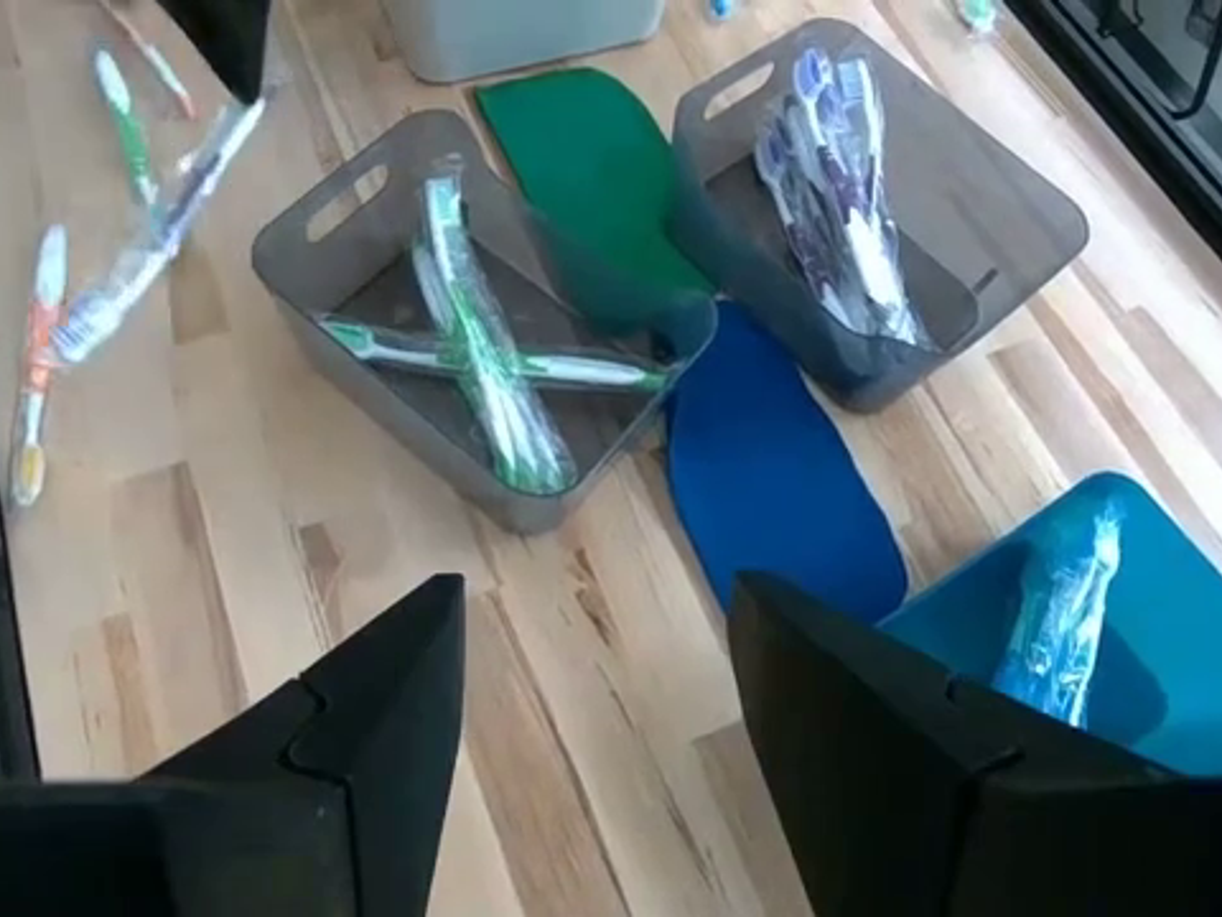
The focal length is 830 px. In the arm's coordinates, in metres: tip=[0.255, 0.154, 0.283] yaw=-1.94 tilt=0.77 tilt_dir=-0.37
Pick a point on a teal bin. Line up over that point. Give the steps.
Teal bin: pixel (1205, 696)
Spot straight below the gripper: (557, 754)
Error right in the image ≈ 0.305 m
Error up in the image ≈ 0.025 m
Image right, in the arm's axes = (cos(yaw), sin(yaw)) = (cos(-1.94), sin(-1.94)) = (-0.361, -0.933)
Image up, in the arm's axes = (-sin(yaw), cos(yaw)) = (0.933, -0.361)
Move = error right × image right + error up × image up = 0.305 × (-0.361, -0.933) + 0.025 × (0.933, -0.361) = (-0.087, -0.294) m
Goal = tip + move = (0.255, 0.154) + (-0.087, -0.294) = (0.168, -0.140) m
Length of the move = √((-0.087)² + (-0.294)²) = 0.307 m
Lined up before moving (within 0.02 m)? 0.307 ≥ 0.02, so no
